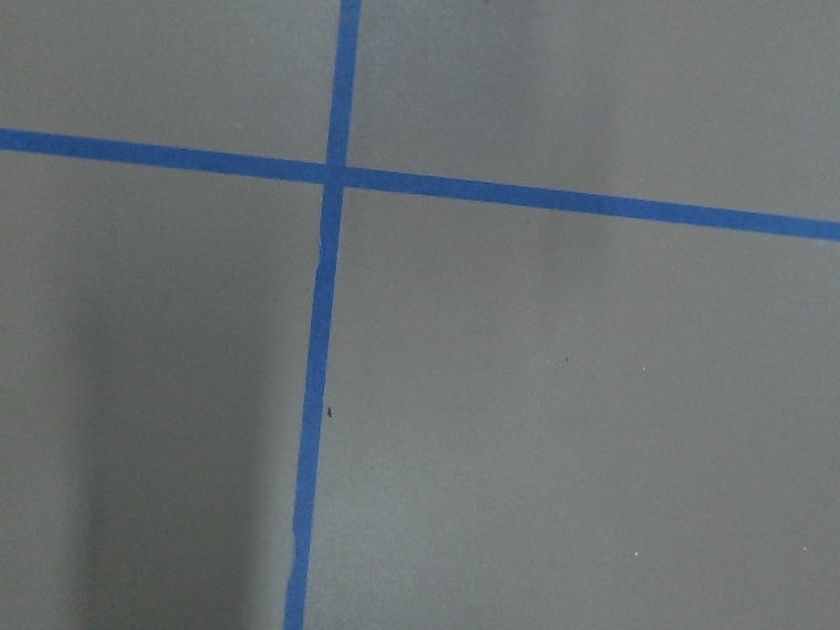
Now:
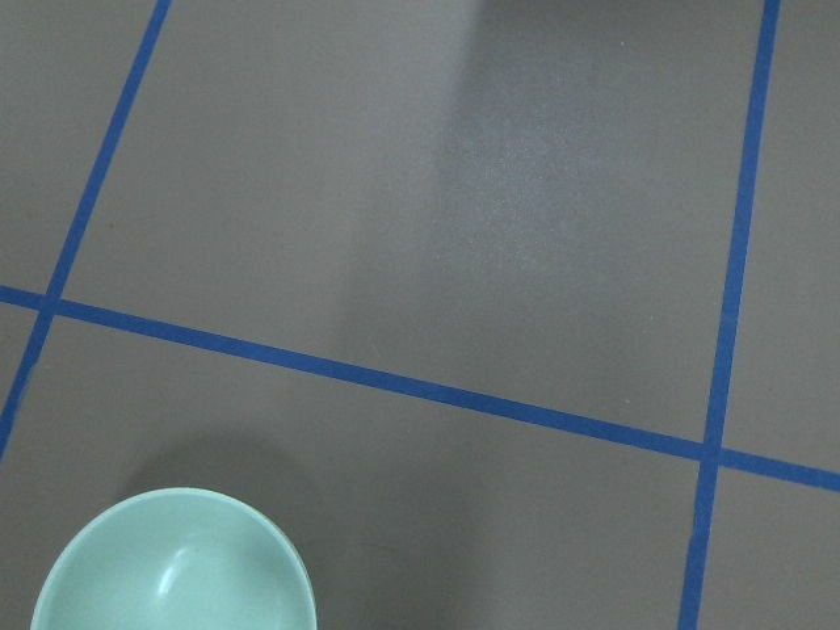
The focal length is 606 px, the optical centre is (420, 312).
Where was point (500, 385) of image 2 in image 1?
[90, 123]
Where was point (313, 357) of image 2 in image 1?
out of view
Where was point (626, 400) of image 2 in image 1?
[240, 126]
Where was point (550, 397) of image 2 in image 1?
[151, 131]
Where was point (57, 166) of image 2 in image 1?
out of view
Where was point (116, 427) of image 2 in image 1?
out of view
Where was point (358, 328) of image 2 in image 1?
out of view
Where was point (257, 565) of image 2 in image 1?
out of view
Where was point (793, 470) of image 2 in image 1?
[427, 184]
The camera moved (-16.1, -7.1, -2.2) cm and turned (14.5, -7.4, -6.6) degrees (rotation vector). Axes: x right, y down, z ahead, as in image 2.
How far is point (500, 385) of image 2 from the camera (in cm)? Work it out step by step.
Same point in image 1: (90, 123)
Lens distortion: small
With the camera's turn undone = (90, 123) rotated by (-14.5, 7.4, 6.6) degrees = (211, 260)
Shift in x = 211 - 500 = -289 px
Pixels from centre = 211 - 420 = -209 px
Depth = (focal length * move right - pixels from centre * move ahead) / shift = (606 * (-16.1) - (-209) * (-2.2)) / (-289) = (-9756.6 - 459.8) / (-289) = -10216.4 / (-289) = 35.4 cm
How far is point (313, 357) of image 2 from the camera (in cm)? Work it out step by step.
Same point in image 1: out of view, so can't triangulate
Depth: about 36.0 cm
